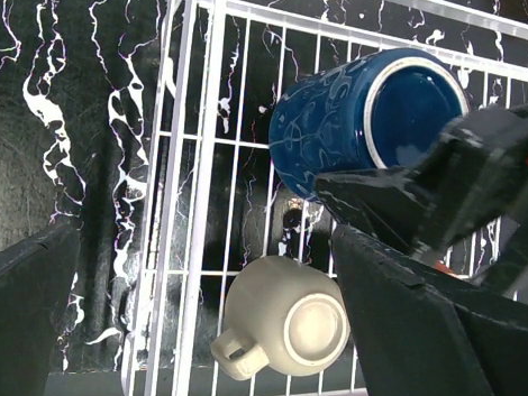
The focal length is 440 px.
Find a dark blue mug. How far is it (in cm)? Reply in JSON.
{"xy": [374, 112], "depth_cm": 22.2}
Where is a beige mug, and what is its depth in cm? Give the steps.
Pixel: (284, 312)
Edge pixels: (224, 306), (344, 345)
Span in the image = √((344 - 224)² + (345 - 306)²) = 126 px
Actual span ≈ 7.3 cm
Distance = focal length × actual span / span in the image = 440 × 7.3 / 126 = 25.5 cm
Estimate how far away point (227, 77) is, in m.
0.329
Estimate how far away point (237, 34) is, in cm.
33.2
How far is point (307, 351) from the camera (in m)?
0.236
